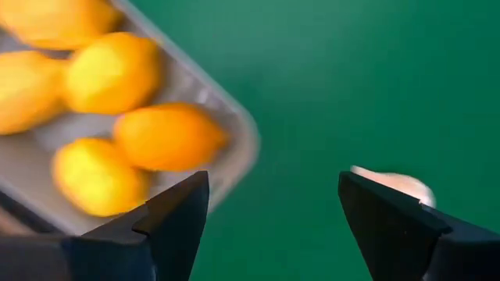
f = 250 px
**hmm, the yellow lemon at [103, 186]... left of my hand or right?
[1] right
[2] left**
2

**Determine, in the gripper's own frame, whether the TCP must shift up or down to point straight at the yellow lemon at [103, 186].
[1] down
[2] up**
1

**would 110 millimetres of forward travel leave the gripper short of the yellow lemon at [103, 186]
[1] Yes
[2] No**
2

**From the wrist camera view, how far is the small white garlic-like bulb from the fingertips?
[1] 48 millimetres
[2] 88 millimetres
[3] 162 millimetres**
3

